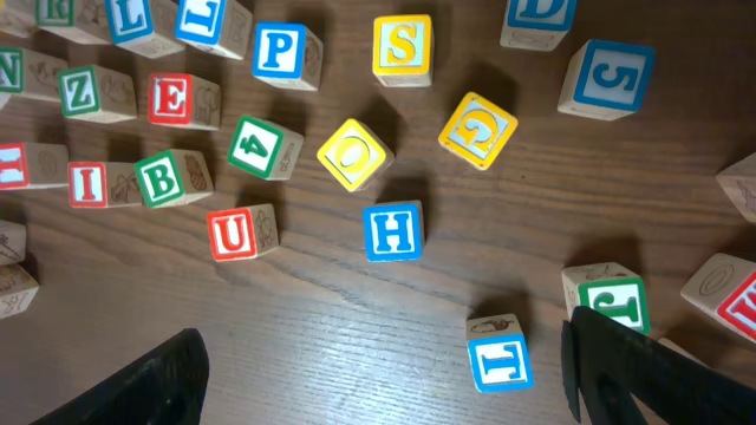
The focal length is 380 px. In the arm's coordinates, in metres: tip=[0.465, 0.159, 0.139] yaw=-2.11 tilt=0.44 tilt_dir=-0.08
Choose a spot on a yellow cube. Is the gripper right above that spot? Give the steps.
Yellow cube: at (481, 125)
Going straight down, the gripper lands at: (423, 259)
Gap right in the image ≈ 0.031 m
Gap up in the image ≈ 0.075 m
Image right, in the arm's axes = (cos(yaw), sin(yaw)) = (cos(-2.11), sin(-2.11)) = (-0.513, -0.858)
Image up, in the arm's axes = (-sin(yaw), cos(yaw)) = (0.858, -0.513)
Move = gap right × image right + gap up × image up = 0.031 × (-0.513, -0.858) + 0.075 × (0.858, -0.513) = (0.048, -0.065) m
Target = tip + move = (0.465, 0.159) + (0.048, -0.065) = (0.513, 0.094) m
Distance to move = √(0.048² + (-0.065)²) = 0.081 m
Lined up (within 0.02 m)? 0.081 ≥ 0.02, so no
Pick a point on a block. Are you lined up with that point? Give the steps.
Block: at (287, 58)
Going straight down, the gripper lands at: (423, 259)
Gap right in the image ≈ -0.073 m
Gap up in the image ≈ 0.115 m
Image right, in the arm's axes = (cos(yaw), sin(yaw)) = (cos(-2.11), sin(-2.11)) = (-0.513, -0.858)
Image up, in the arm's axes = (-sin(yaw), cos(yaw)) = (0.858, -0.513)
Move = gap right × image right + gap up × image up = -0.073 × (-0.513, -0.858) + 0.115 × (0.858, -0.513) = (0.136, 0.004) m
Target = tip + move = (0.465, 0.159) + (0.136, 0.004) = (0.601, 0.163) m
Distance to move = √(0.136² + 0.004²) = 0.136 m
Lined up (within 0.02 m)? 0.136 ≥ 0.02, so no
